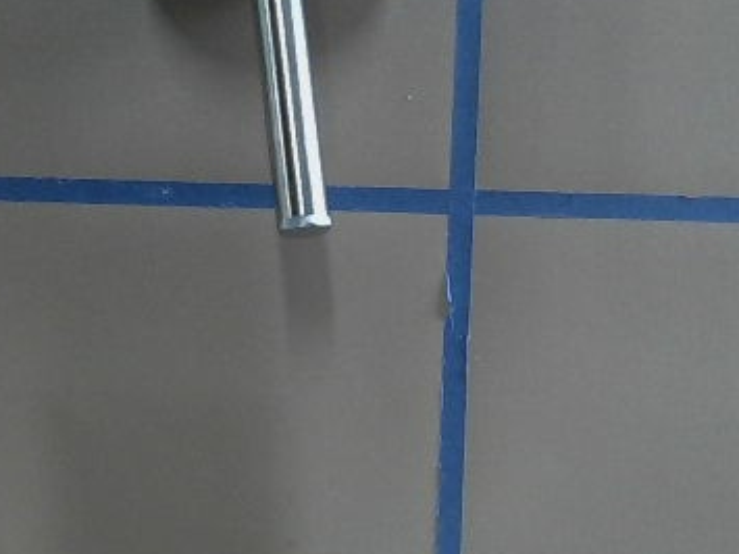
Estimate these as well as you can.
the spot at (452, 205) z distance from camera - 38.6 cm
depth at the spot at (325, 109) - 38.7 cm
measured depth of the spot at (194, 34) - 38.9 cm
the spot at (554, 344) z-depth - 38.3 cm
estimated 3D distance, the spot at (125, 88) to the spot at (128, 413) - 13.1 cm
